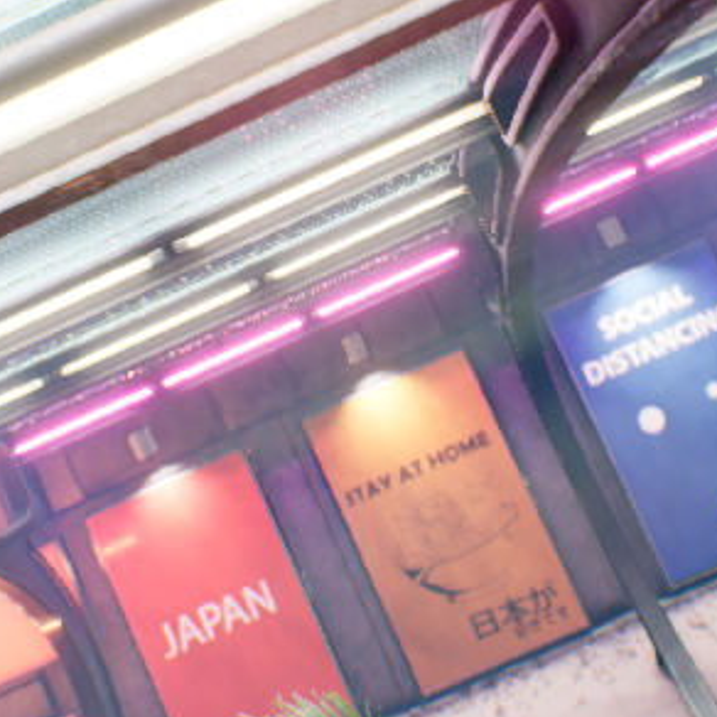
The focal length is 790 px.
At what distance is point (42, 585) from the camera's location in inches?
434

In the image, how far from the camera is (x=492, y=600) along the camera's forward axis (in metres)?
12.3

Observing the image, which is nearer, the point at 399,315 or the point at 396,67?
the point at 399,315

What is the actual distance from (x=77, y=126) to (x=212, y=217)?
3.66 m

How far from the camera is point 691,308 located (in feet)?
38.1

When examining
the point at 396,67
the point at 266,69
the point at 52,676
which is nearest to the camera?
the point at 266,69

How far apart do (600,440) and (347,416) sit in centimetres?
371

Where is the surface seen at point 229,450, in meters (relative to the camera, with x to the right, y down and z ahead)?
(-1.94, 1.27, 12.19)

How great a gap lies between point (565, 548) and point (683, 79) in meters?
7.28

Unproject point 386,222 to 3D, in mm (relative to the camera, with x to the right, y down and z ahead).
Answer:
(278, -1392, 7700)

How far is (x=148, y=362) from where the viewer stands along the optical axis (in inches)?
479

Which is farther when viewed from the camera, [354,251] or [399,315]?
[399,315]

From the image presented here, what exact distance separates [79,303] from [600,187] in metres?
7.68

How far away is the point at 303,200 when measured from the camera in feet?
16.3

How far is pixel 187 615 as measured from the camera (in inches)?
493

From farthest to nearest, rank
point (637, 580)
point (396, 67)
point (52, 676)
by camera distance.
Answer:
point (396, 67)
point (52, 676)
point (637, 580)

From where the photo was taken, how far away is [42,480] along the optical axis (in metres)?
11.8

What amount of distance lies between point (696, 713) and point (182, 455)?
24.0 ft

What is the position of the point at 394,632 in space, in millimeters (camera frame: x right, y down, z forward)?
(505, 3853, 12489)

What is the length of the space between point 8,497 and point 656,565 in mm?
9694

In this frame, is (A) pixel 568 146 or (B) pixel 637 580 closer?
(A) pixel 568 146

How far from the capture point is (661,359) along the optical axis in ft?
38.5

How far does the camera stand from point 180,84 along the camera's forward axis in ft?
4.60
